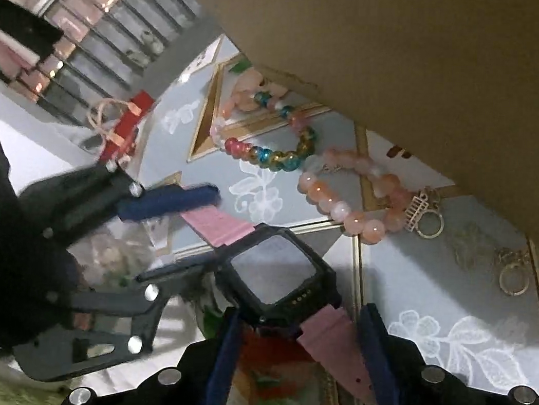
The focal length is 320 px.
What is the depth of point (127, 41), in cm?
174.9
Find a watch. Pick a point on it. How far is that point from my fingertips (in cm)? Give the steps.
Where the fingertips would meet: pixel (307, 326), depth ≈ 12.9 cm
Watch: pixel (283, 290), depth ≈ 13.2 cm
Forward = object depth - fingertip depth = 13.2 - 12.9 = 0.3 cm
Right of the fingertips ≈ -1.0 cm
Down from the fingertips ≈ -1.5 cm
Total distance = √(forward² + right² + down²) = √(0.3² + (-1.0)² + (-1.5)²) = 1.8 cm
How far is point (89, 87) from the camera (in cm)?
173.9
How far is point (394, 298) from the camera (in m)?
0.134
